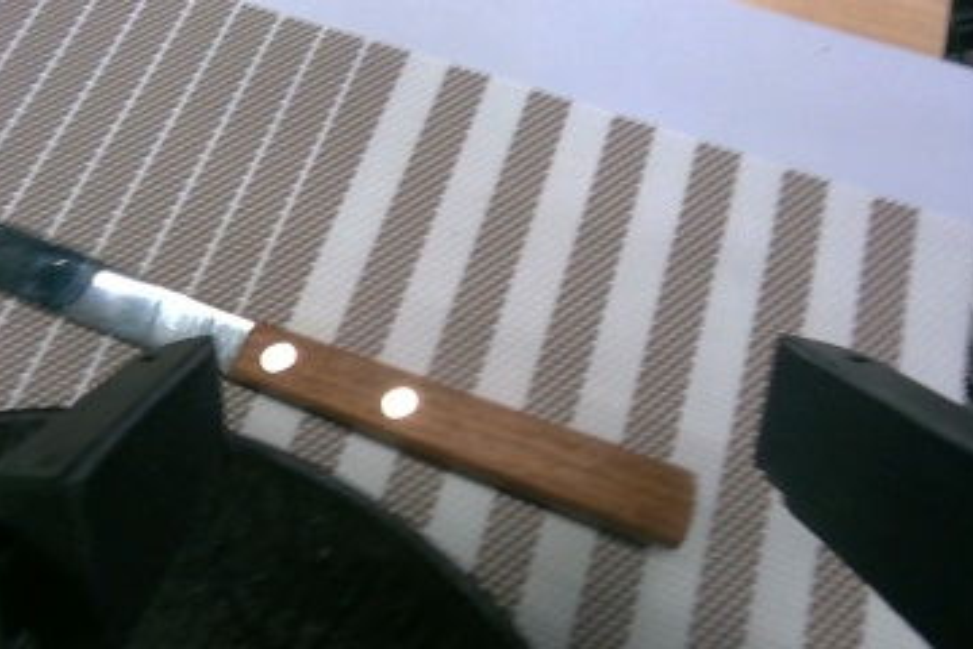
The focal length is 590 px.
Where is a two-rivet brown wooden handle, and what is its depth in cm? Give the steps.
Pixel: (555, 466)
Endpoints: (238, 356), (689, 515)
Size in pixels = √((689 − 238)² + (515 − 356)²) = 478 px
True size ≈ 9.6 cm
Depth = focal length × true size ÷ size in pixels = 590 × 9.6 ÷ 478 = 11.8 cm
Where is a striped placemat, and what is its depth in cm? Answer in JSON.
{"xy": [517, 242], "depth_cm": 14.1}
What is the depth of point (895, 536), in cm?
6.7
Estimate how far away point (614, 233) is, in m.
0.142
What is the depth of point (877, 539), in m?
0.069
